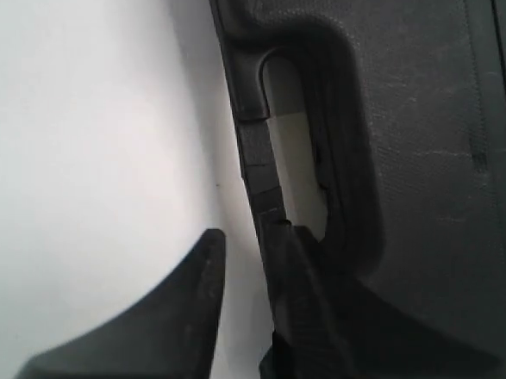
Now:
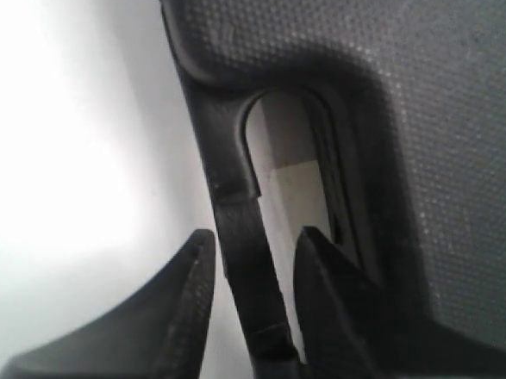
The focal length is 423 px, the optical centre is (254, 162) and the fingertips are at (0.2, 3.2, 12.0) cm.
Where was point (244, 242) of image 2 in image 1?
[257, 150]
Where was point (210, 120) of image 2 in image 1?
[241, 66]
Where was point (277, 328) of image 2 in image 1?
[277, 210]
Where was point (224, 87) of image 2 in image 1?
[253, 41]
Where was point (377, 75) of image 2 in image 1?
[345, 37]
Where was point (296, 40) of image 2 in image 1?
[298, 13]
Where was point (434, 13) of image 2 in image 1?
[380, 1]
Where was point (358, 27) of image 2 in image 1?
[335, 7]
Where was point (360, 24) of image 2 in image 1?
[336, 5]
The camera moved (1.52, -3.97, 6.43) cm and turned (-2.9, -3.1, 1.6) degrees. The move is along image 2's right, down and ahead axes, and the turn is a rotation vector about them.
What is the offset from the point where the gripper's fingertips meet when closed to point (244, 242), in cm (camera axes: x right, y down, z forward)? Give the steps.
In image 1: (257, 150)
Lens distortion: small
With the camera's turn undone = (257, 150) rotated by (2.9, 3.1, -1.6) degrees = (279, 128)
Disparity in y = 128 - 242 = -114 px
Pixels from centre = 128 - 162 = -34 px
Depth = (focal length * move down - pixels from centre * move ahead) / disparity = (423 * (-3.97) - (-34) * 6.43) / (-114) = (-1679.31 - (-218.62)) / (-114) = -1460.69 / (-114) = 12.8 cm
Right of the camera = (x - centre x) * depth / focal length = (244 - 254) * 12.8 / 423 = -0.3 cm
Down from the camera = (y - centre y) * depth / focal length = (242 - 162) * 12.8 / 423 = 2.4 cm
Offset = (right, down, depth) - fingertips = (-0.3, 2.4, 12.8) - (0.2, 3.2, 12.0) = (-0.5, -0.8, 0.8) cm
If I closed now, would that point be between the fingertips? maybe
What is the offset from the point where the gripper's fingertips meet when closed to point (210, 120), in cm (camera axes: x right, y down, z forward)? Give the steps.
In image 1: (241, 66)
Lens distortion: small
With the camera's turn undone = (241, 66) rotated by (2.9, 3.1, -1.6) degrees = (261, 43)
Disparity in y = 43 - 120 = -77 px
Pixels from centre = 43 - 162 = -119 px
Depth = (focal length * move down - pixels from centre * move ahead) / disparity = (423 * (-3.97) - (-119) * 6.43) / (-77) = (-1679.31 - (-765.17)) / (-77) = -914.14 / (-77) = 11.9 cm
Right of the camera = (x - centre x) * depth / focal length = (210 - 254) * 11.9 / 423 = -1.2 cm
Down from the camera = (y - centre y) * depth / focal length = (120 - 162) * 11.9 / 423 = -1.2 cm
Offset = (right, down, depth) - fingertips = (-1.2, -1.2, 11.9) - (0.2, 3.2, 12.0) = (-1.4, -4.4, -0.1) cm
If I closed now, would that point be between the fingertips? no
